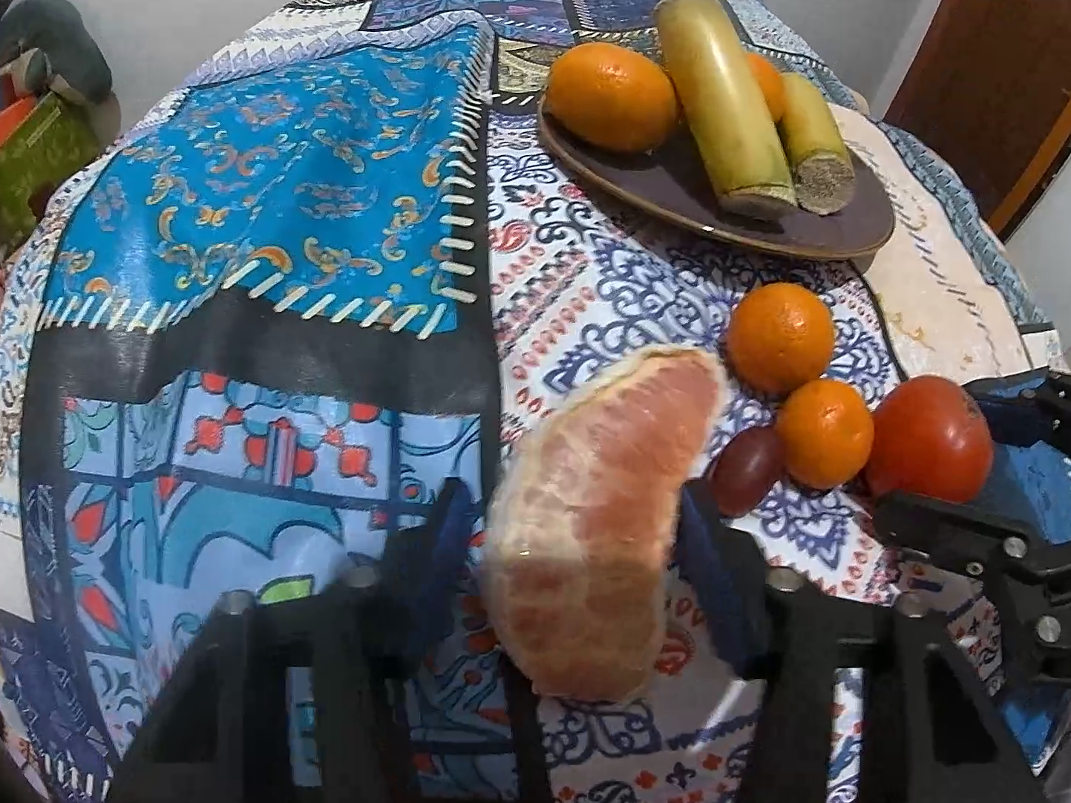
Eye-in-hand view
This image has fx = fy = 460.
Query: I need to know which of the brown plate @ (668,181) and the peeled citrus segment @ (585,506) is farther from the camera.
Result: brown plate
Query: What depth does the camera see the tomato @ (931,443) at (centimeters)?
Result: 10.2
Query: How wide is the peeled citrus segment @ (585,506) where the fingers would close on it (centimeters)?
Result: 4.3
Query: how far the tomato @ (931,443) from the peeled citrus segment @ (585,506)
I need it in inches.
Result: 4.0
